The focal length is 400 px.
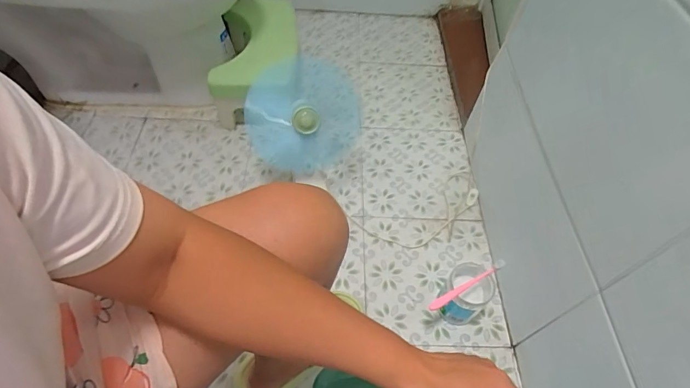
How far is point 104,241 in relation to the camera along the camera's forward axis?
0.247 meters

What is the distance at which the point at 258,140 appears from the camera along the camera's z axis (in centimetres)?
113.7

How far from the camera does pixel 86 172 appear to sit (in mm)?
239

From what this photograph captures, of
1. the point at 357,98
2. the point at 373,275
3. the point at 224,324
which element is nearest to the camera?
the point at 224,324

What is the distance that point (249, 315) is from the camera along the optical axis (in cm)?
30.7

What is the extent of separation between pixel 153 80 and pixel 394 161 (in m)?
0.722

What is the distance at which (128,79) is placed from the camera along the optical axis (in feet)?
3.813

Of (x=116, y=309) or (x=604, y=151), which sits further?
(x=604, y=151)

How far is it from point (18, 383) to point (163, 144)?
3.233 ft

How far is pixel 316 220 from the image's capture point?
1.258 feet

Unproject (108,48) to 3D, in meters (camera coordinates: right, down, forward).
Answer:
(-0.667, -0.409, 1.127)

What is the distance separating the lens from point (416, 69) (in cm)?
129.8

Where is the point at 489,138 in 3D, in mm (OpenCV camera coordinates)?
(384, -147, 1062)

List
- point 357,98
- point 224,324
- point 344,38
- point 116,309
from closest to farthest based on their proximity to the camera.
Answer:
point 224,324 < point 116,309 < point 357,98 < point 344,38

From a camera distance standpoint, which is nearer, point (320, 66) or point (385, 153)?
point (385, 153)

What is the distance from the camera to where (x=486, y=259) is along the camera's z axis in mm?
924

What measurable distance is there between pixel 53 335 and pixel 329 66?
3.834 feet

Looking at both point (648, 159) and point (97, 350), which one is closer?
point (97, 350)

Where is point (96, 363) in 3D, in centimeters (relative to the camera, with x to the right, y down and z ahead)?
(-21.0, 14.3, 33.8)

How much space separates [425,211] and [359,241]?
0.188 meters

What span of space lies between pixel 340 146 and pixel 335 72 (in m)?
0.303

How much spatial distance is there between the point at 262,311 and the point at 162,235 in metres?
0.093

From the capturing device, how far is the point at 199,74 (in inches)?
44.34
